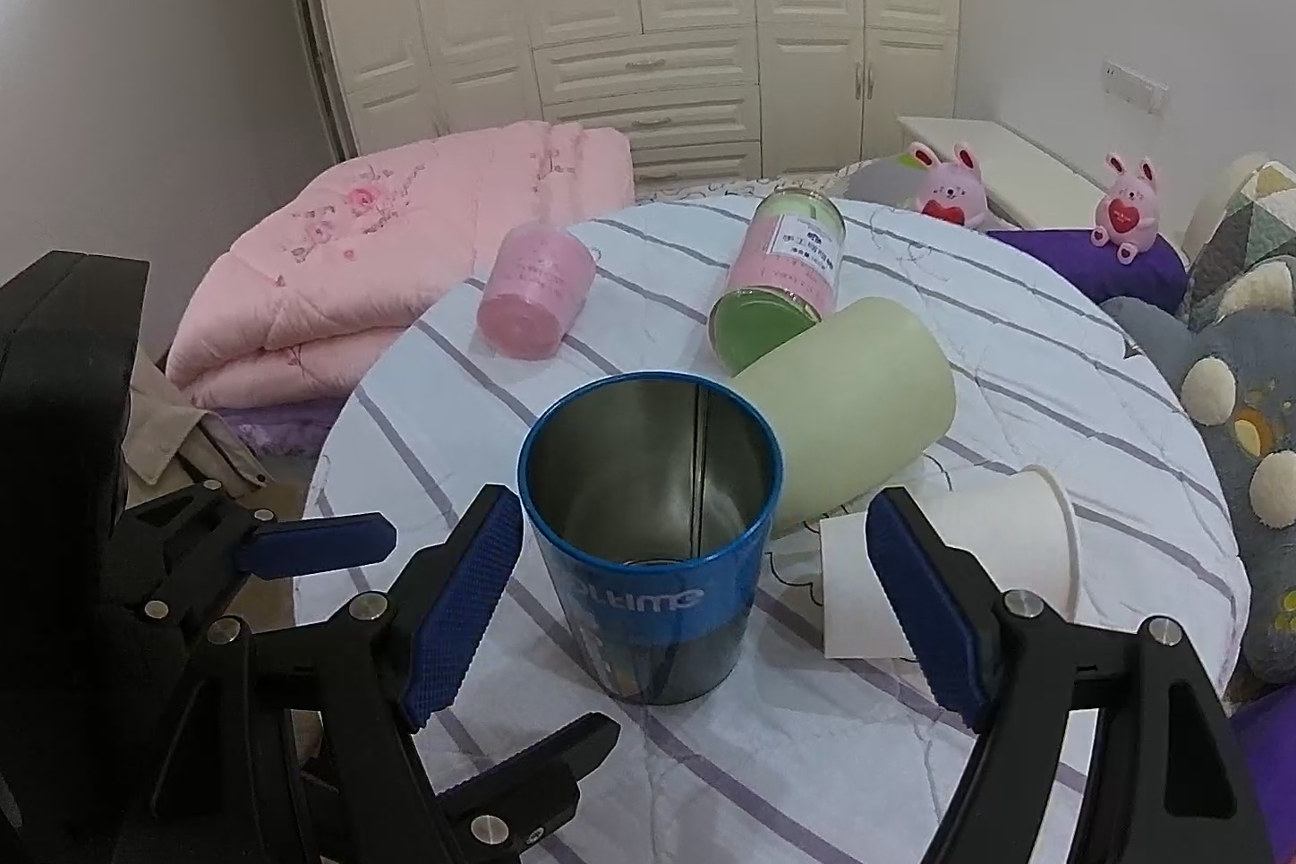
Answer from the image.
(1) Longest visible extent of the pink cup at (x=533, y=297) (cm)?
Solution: About 8.7 cm
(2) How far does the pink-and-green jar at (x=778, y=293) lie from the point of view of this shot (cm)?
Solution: About 27.3 cm
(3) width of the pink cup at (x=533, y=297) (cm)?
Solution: About 6.1 cm
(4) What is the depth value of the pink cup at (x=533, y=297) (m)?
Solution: About 0.311 m
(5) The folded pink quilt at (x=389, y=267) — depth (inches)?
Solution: About 31.7 in
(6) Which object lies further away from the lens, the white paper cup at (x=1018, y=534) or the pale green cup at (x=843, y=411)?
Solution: The pale green cup
